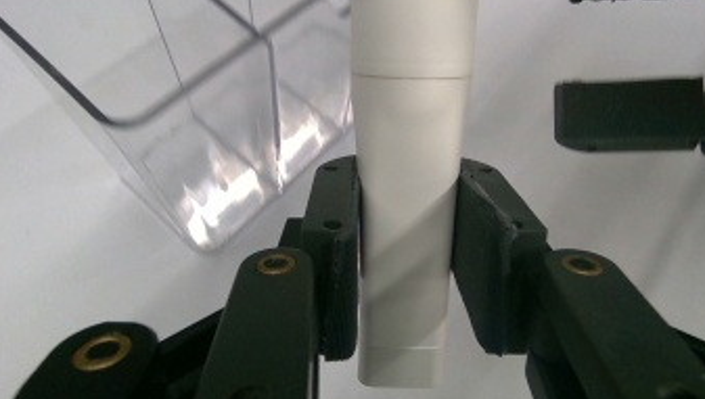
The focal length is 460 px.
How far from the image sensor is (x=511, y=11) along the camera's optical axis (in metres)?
0.266

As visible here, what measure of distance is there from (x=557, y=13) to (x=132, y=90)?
243mm

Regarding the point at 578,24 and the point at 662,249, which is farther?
the point at 578,24

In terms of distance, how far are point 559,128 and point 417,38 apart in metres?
0.090

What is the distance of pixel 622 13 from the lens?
0.277 meters

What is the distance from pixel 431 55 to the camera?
0.244 feet

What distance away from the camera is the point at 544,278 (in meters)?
0.068

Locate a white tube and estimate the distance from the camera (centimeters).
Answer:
(411, 161), 8.2 centimeters

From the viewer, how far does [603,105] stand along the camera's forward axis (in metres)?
0.140

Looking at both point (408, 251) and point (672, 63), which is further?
point (672, 63)

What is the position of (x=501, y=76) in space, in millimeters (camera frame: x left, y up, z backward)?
(-82, 68, -246)

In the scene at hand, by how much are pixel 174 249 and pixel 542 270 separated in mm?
160

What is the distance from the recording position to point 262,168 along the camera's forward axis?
16.9cm

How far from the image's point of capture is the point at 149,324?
7.07 inches

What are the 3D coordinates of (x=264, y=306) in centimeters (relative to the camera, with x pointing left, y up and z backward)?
(1.2, -1.5, -6.3)

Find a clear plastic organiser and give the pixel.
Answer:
(183, 99)

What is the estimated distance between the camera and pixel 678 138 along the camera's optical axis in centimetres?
13.2
